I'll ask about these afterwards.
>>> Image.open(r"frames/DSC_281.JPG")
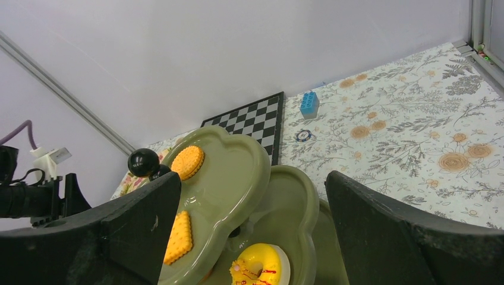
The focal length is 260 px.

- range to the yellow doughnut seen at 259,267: 28.4 cm
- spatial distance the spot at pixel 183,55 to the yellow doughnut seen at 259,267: 65.8 cm
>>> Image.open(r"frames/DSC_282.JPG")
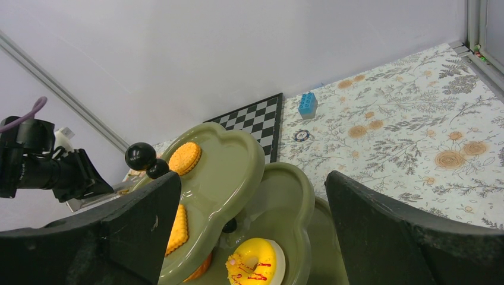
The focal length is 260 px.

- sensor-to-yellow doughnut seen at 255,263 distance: 28.7 cm
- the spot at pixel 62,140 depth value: 53.1 cm
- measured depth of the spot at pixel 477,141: 42.2 cm
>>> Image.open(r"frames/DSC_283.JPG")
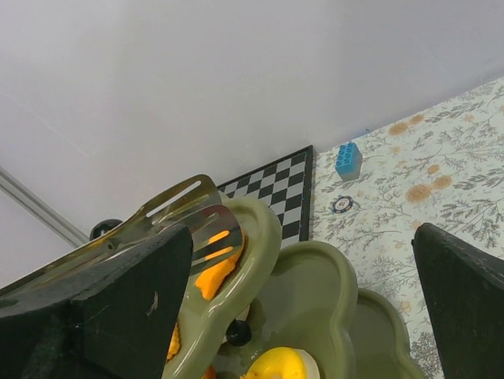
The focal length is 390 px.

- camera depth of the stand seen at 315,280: 37.0 cm
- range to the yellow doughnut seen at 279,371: 31.2 cm
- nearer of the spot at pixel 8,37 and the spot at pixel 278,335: the spot at pixel 278,335
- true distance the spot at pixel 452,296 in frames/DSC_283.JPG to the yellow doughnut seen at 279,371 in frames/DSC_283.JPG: 23.9 cm
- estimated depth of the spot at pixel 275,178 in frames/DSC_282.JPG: 36.0 cm
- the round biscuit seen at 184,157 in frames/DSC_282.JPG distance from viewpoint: 32.5 cm
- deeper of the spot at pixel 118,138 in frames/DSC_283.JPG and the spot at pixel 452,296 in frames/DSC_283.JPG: the spot at pixel 118,138 in frames/DSC_283.JPG
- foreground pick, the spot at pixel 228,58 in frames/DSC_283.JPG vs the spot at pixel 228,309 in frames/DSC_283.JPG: the spot at pixel 228,309 in frames/DSC_283.JPG
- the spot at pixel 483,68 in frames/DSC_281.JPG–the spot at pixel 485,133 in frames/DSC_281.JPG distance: 19.9 cm
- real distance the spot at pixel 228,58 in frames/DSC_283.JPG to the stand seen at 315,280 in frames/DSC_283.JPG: 52.6 cm
